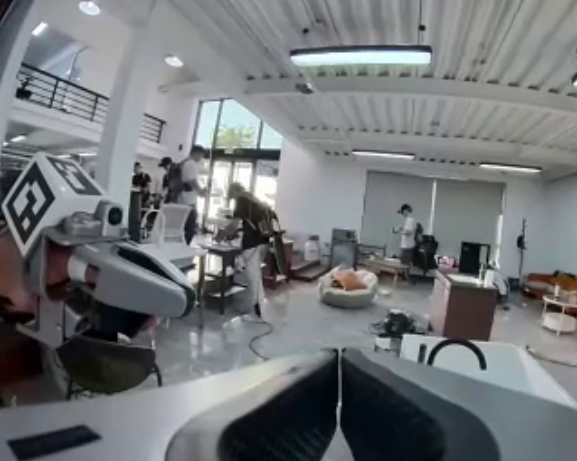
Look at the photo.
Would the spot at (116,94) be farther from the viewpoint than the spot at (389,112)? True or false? False.
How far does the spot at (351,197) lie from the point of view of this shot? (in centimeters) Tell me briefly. Maybe 550 centimeters.
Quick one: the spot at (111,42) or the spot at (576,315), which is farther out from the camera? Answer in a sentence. It's the spot at (111,42).
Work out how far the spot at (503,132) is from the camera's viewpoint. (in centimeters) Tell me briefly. Maybe 330 centimeters.
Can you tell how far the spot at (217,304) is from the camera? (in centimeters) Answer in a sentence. The camera is 344 centimeters from the spot at (217,304).
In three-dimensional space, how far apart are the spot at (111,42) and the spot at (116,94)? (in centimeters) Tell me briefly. Somewhere around 543 centimeters.
